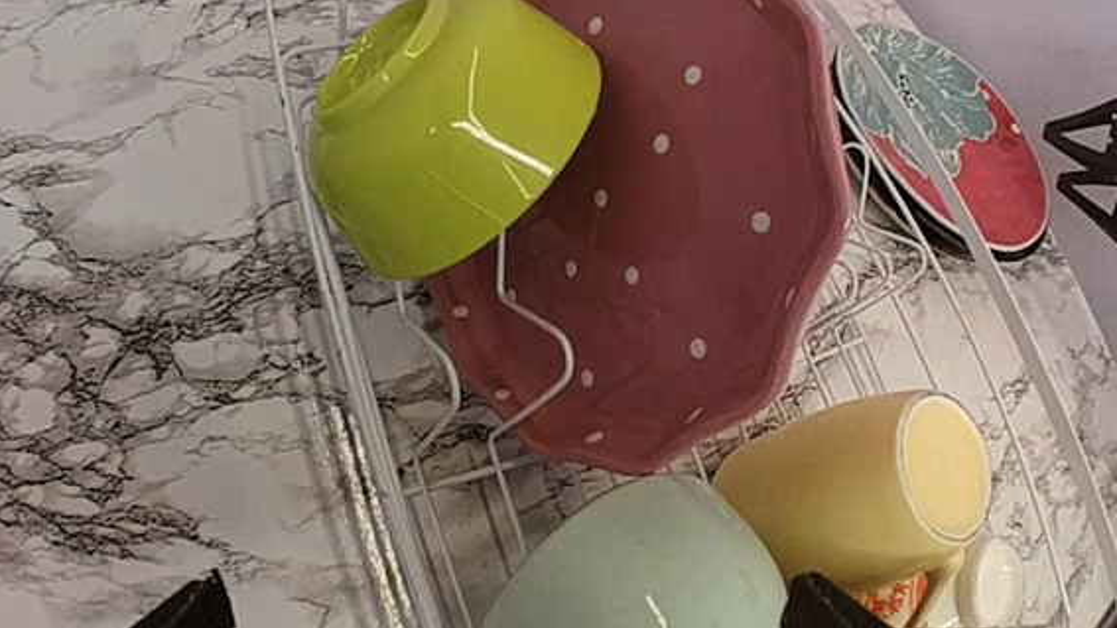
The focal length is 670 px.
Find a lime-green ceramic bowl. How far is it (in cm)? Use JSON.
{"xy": [458, 107], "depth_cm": 19.0}
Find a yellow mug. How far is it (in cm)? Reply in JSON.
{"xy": [865, 493], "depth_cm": 19.2}
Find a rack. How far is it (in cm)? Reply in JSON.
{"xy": [458, 502], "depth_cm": 27.0}
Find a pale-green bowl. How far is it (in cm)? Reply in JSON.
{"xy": [637, 625], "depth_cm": 16.1}
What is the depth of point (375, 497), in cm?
26.4
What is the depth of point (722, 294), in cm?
19.0
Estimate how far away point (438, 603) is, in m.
0.249
